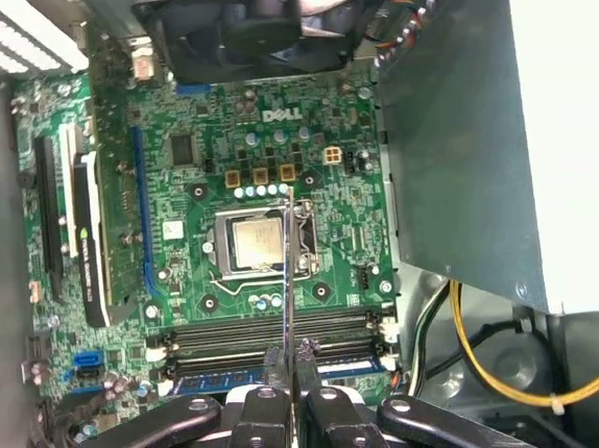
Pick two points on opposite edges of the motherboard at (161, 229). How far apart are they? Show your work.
Real size ~ 24.4 cm
Edges: (25, 236), (385, 219)
Size in the image = sqrt((385 - 25)**2 + (236 - 219)**2) = 360 px
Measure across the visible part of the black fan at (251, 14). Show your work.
Real size ~ 9.1 cm
Edges: (143, 25), (382, 1)
Size in the image = sqrt((382 - 143)**2 + (25 - 1)**2) = 240 px
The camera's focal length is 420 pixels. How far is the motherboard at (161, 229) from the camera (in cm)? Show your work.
Depth = focal length * real size / size in the image = 420 * 24.4 / 360 = 28.5 cm
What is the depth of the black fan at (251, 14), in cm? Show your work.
Depth = focal length * real size / size in the image = 420 * 9.1 / 240 = 15.9 cm
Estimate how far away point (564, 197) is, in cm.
13.9
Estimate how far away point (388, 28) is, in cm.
24.2
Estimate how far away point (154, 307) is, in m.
0.276
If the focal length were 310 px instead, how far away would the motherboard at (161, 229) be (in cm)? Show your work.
Depth = focal length * real size / size in the image = 310 * 24.4 / 360 = 21.0 cm
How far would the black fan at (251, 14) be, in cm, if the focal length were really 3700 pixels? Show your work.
Depth = focal length * real size / size in the image = 3700 * 9.1 / 240 = 140.3 cm
